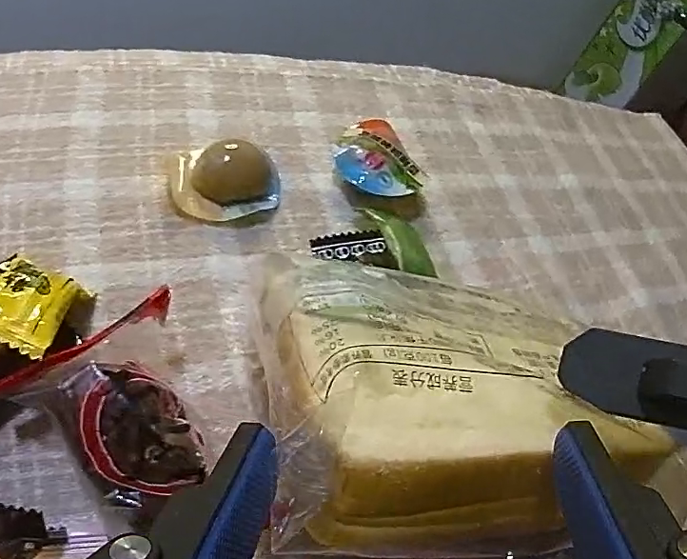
What's the camera depth reading for the red wrapper @ (140, 427)? A rough figure will do.
126 mm.

Along the viewing direction, how far away is the colourful jelly cup @ (378, 165)? A rough figure will do.
225 mm.

What's the depth of the brown jelly cup @ (230, 179) in this frame? A rough figure will do.
205 mm.

Which is further into the scene, the green tissue box @ (639, 41) or the spot at pixel (626, 429)?
The green tissue box @ (639, 41).

Could you figure out which of the spot at pixel (606, 505) and the green packet @ (402, 246) is farther away?
The green packet @ (402, 246).

